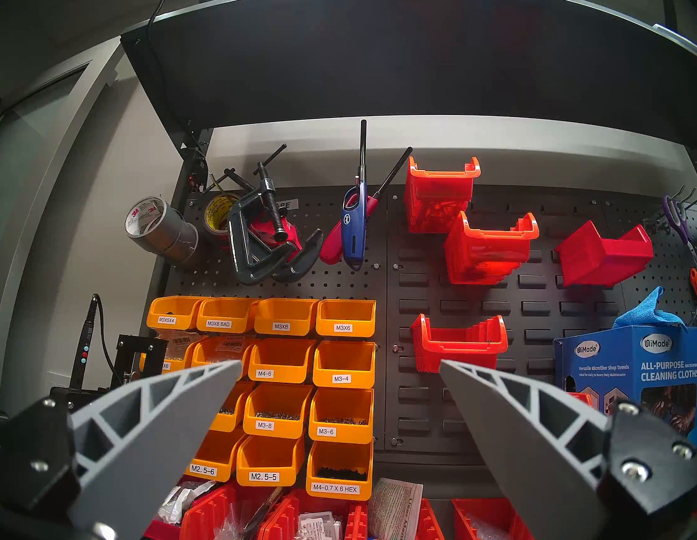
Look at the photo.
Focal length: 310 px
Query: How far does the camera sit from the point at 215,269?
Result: 610 mm or so.
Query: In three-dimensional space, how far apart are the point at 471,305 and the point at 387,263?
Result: It's about 167 mm.
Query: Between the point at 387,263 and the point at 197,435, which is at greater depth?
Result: The point at 387,263 is farther.
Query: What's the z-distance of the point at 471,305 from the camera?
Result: Estimated at 537 mm.
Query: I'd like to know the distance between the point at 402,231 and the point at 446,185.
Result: Somewhere around 161 mm.
